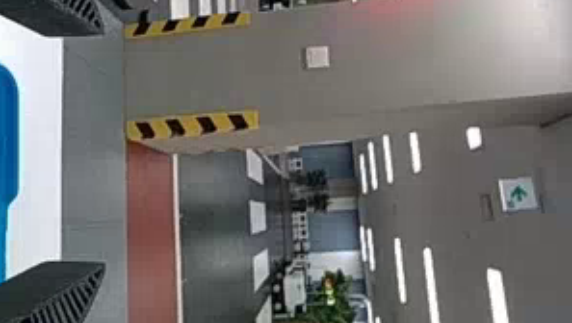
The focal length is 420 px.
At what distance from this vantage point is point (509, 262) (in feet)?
12.39

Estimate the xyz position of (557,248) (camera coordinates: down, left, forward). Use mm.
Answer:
(597, -1848, 3011)

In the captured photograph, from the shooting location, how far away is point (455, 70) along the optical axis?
2.31m

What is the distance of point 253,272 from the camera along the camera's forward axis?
22.056 ft

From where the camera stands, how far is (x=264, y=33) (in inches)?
95.81

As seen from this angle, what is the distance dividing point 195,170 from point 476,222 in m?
2.90

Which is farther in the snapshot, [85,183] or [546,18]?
[546,18]

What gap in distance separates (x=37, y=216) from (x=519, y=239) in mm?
3795

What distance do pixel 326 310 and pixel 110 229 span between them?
7.69 metres

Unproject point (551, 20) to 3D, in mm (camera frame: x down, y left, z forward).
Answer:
(-762, -1416, 2305)

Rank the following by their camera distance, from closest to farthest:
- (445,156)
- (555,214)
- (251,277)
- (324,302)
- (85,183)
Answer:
(85,183) → (555,214) → (445,156) → (251,277) → (324,302)

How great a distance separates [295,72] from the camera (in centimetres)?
238.1

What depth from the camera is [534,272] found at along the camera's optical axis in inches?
132.38

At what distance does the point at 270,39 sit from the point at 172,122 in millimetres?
755

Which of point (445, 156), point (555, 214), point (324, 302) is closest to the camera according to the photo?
point (555, 214)

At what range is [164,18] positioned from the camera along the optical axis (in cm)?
337.6

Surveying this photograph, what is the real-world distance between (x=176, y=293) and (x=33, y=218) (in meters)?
2.91

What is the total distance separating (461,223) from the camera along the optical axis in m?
4.92

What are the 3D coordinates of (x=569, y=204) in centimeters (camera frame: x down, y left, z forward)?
(27.5, -180.9, 282.1)

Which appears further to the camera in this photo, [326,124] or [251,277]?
[251,277]

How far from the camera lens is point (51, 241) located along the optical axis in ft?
1.71

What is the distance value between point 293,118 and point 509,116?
1376 millimetres
